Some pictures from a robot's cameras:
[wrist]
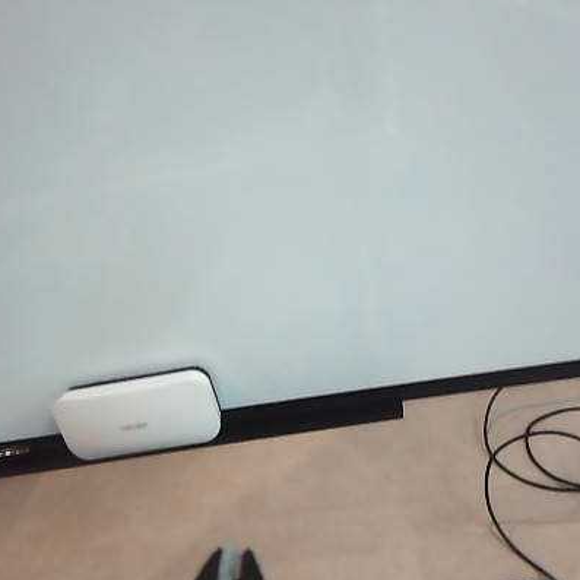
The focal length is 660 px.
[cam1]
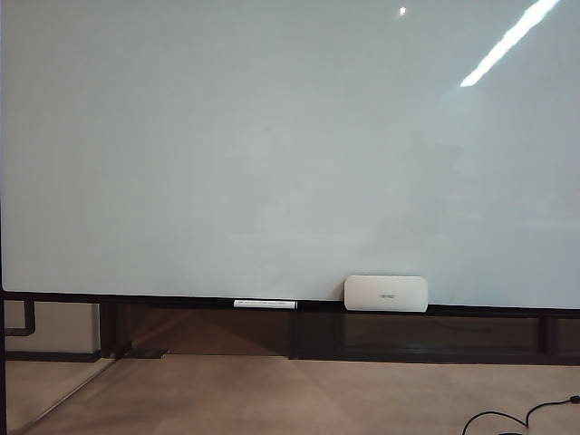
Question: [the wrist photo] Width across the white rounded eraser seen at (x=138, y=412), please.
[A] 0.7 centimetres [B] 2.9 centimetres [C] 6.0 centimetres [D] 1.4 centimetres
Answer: C

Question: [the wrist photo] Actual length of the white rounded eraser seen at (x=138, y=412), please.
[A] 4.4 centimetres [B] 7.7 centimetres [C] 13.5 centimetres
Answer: C

